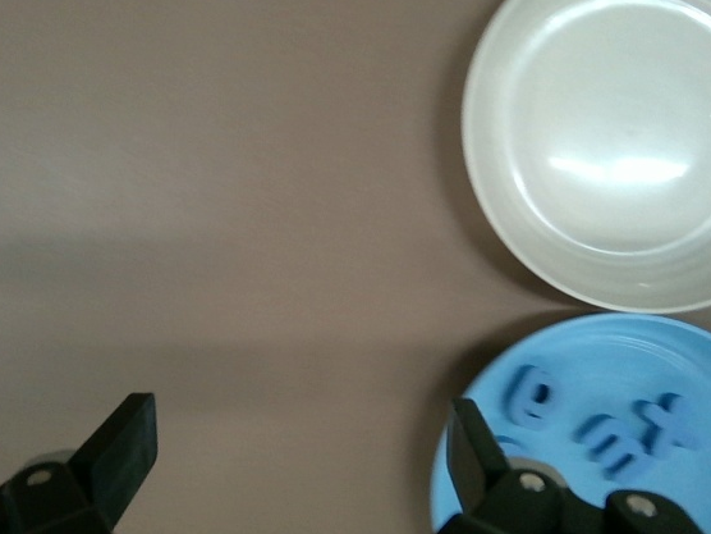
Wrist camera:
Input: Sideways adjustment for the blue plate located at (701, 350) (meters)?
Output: 0.206 m to the right
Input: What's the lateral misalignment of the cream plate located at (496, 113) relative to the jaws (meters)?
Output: 0.098 m to the right
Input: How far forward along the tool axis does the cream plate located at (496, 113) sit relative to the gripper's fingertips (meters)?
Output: 0.115 m
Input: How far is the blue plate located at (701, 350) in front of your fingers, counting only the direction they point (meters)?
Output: 0.097 m
